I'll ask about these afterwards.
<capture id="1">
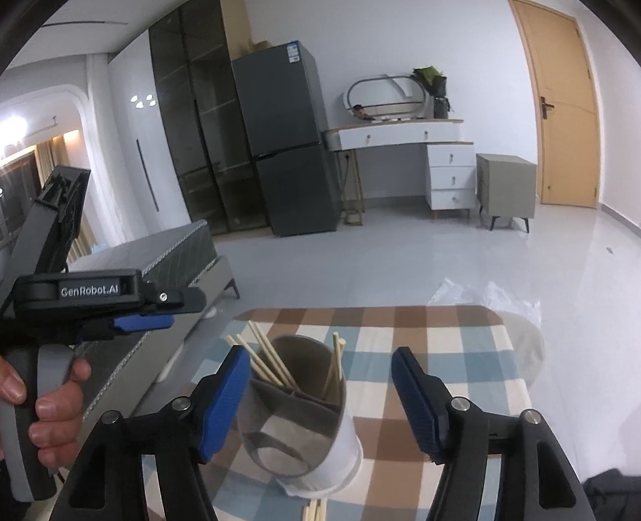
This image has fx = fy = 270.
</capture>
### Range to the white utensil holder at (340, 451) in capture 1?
0.19 m

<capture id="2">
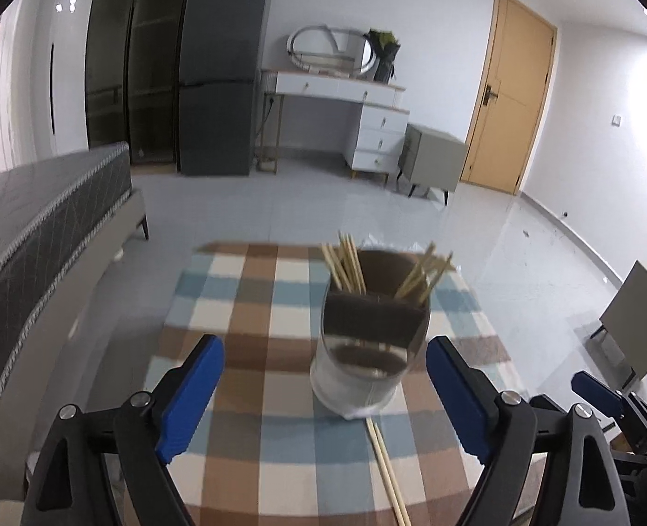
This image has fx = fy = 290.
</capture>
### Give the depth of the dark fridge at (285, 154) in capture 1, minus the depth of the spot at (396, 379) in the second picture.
1.39 m

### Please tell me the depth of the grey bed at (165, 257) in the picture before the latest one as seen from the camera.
0.88 m

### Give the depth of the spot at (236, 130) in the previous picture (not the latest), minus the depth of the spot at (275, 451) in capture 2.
1.44 m

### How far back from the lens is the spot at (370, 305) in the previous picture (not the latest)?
1.09 m

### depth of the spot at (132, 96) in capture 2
1.35 m

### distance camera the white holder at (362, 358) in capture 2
0.28 m

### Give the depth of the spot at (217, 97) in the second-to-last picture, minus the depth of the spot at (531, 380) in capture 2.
0.85 m

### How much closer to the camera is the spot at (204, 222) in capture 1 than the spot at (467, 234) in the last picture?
0.45 m

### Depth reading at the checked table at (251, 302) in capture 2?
0.45 m

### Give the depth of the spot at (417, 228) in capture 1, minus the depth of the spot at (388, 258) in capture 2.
1.41 m

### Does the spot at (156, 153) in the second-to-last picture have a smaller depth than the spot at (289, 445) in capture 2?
No

